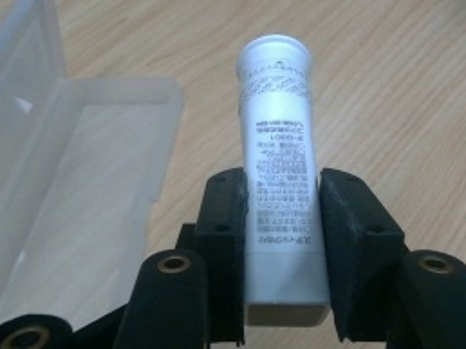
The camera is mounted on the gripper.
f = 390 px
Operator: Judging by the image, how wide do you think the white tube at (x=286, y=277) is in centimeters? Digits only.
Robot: 1.8
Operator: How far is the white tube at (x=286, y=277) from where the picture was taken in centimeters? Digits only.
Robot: 9.0
